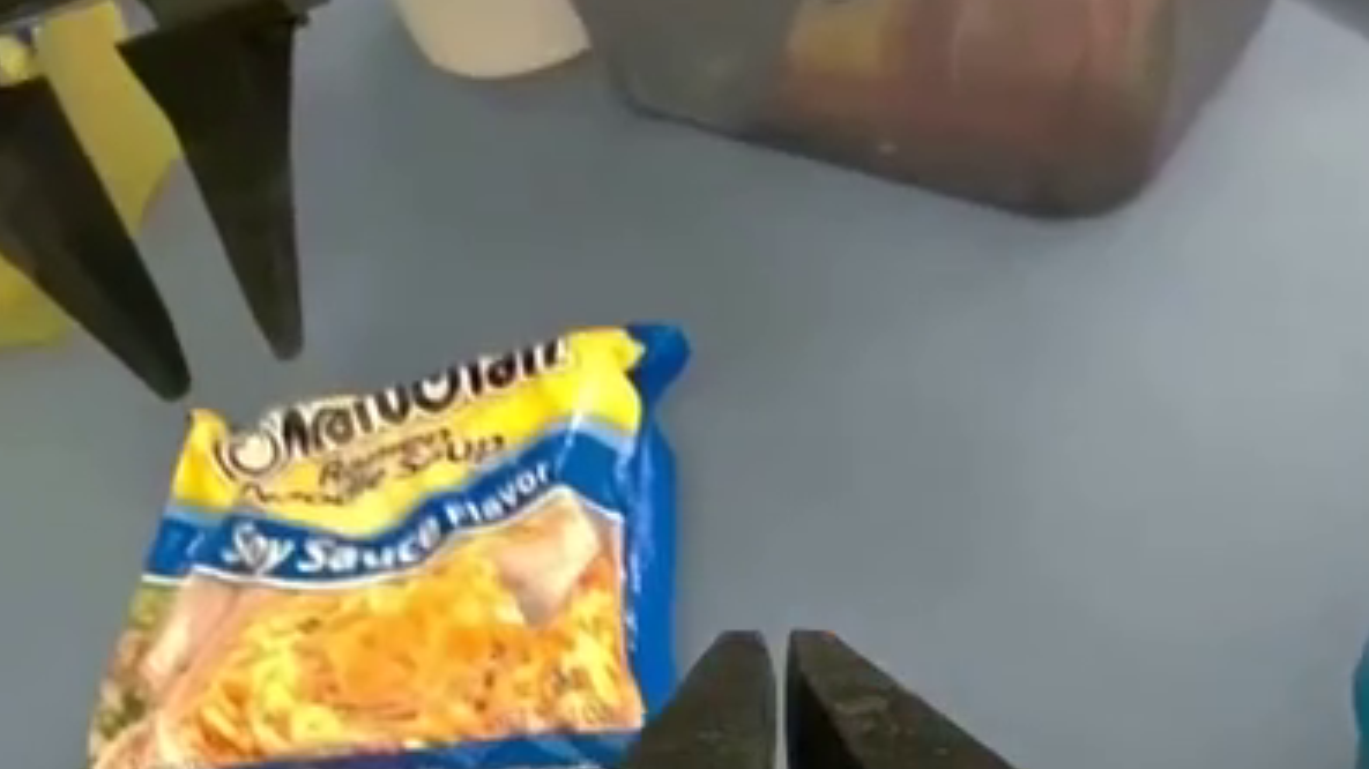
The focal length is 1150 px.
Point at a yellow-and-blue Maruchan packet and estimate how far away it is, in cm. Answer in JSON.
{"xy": [400, 632], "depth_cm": 22.4}
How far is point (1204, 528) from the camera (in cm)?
23.6
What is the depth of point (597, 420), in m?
0.25
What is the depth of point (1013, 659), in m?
0.23
